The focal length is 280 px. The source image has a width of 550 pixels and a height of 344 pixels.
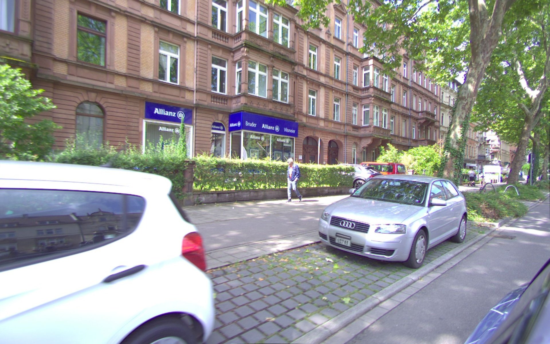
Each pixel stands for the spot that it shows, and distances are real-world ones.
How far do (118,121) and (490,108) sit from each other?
124ft

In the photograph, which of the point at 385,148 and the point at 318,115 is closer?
the point at 318,115

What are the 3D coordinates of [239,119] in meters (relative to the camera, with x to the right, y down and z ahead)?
(-1.90, -2.78, 16.86)

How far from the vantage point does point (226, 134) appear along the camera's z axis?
17.8m

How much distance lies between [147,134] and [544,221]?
17045mm

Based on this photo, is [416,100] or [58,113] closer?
[58,113]

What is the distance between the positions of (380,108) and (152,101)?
2347cm

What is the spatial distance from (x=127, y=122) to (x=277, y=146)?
10041 millimetres

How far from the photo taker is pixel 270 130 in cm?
1815

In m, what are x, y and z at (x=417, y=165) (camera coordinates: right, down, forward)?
(13.14, -0.27, 25.63)

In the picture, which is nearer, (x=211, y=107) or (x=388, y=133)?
(x=211, y=107)

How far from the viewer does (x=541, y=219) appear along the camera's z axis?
9476mm

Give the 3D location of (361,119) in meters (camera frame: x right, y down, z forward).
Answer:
(9.06, -4.78, 28.46)

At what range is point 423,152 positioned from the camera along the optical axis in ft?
88.0

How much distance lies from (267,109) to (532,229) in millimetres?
13872

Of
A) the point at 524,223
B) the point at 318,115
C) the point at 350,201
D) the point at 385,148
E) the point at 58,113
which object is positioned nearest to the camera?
the point at 350,201

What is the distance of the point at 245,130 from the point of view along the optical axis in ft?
55.8

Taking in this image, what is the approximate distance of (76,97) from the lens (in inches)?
493

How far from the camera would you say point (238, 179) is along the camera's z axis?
1110cm

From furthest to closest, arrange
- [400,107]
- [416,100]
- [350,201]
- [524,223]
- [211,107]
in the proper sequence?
[416,100] → [400,107] → [211,107] → [524,223] → [350,201]

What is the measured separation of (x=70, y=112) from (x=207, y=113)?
6.65 meters

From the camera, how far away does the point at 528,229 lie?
792 centimetres

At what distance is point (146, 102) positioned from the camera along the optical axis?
47.7ft
